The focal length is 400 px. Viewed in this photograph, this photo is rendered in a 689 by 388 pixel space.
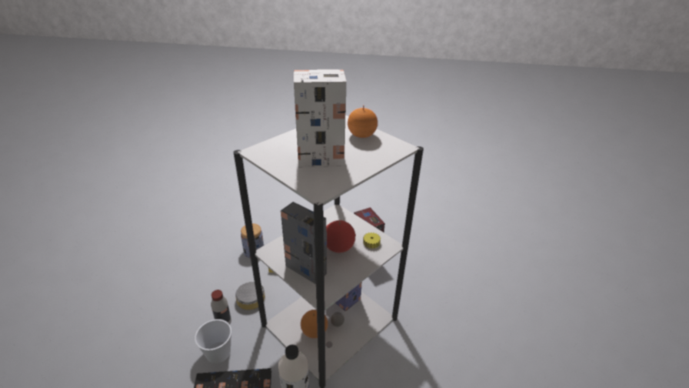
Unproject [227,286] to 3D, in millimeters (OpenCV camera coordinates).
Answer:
(-366, 289, 1255)

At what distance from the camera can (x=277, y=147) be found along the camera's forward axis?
2.724 feet

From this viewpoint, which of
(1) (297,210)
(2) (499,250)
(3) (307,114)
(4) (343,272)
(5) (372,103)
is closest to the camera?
(3) (307,114)

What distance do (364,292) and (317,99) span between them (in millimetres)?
734

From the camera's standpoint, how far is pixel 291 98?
246.8cm

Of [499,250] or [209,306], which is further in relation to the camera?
[499,250]

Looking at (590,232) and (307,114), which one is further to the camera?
(590,232)

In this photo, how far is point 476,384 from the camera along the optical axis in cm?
101.5

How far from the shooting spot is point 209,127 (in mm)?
2129

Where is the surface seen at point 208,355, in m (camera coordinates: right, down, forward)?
(-0.341, 0.405, 1.011)

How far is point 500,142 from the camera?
205.7 cm

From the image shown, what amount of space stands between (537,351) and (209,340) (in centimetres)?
88.8

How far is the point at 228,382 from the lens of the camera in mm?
991

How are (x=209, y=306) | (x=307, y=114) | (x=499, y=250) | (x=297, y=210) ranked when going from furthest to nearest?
(x=499, y=250) → (x=209, y=306) → (x=297, y=210) → (x=307, y=114)

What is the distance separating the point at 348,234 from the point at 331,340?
0.35 metres

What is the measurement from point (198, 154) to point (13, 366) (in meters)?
1.09

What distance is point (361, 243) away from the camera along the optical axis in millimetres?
1008

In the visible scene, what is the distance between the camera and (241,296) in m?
1.18

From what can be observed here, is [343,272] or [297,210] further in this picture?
[343,272]

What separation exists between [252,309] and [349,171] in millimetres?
630

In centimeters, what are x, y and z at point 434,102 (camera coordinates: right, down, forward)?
(55.4, -56.4, 246.5)

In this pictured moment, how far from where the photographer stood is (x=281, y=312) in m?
1.17

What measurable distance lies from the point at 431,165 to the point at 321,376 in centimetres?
115.2
